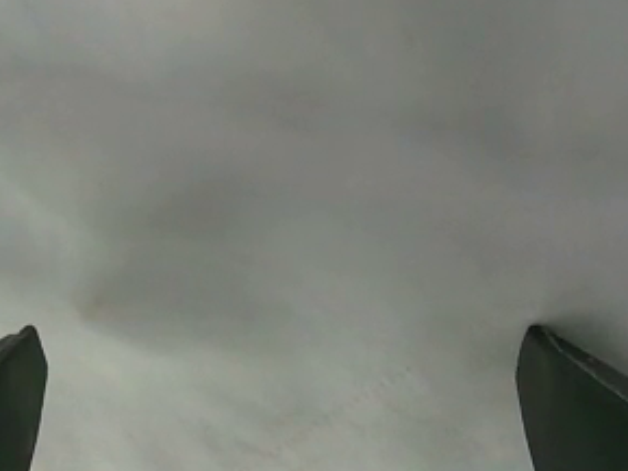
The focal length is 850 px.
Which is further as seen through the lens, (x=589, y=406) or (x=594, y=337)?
(x=594, y=337)

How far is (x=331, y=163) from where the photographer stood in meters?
0.15

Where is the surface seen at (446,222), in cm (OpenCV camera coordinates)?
(2.3, -0.2, 15.1)

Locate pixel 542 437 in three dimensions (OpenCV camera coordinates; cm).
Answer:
(3.7, 3.3, 13.9)

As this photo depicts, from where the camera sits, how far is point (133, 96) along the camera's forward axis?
0.515 ft

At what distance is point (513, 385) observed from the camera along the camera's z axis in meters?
0.16

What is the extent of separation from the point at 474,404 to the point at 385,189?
4.5cm

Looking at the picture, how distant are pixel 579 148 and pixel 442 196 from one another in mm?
24

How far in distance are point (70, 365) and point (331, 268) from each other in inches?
2.50

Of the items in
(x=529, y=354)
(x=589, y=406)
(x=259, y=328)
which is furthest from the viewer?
(x=259, y=328)

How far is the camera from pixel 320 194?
0.15m

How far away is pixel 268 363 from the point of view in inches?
6.65

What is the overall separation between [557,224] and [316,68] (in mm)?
49

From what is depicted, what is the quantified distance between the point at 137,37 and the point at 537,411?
0.313ft

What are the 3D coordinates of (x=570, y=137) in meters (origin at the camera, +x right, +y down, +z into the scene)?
(0.042, -0.016, 0.141)

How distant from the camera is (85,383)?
181 millimetres

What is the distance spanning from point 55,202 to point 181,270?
2.9cm

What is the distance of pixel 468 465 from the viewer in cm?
16.6

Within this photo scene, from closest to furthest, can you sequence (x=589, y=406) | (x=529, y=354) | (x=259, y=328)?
1. (x=589, y=406)
2. (x=529, y=354)
3. (x=259, y=328)

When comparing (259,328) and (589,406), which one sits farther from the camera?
(259,328)

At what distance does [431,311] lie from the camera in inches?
6.18

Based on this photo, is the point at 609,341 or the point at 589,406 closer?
the point at 589,406

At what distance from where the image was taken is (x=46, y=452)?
0.19 metres
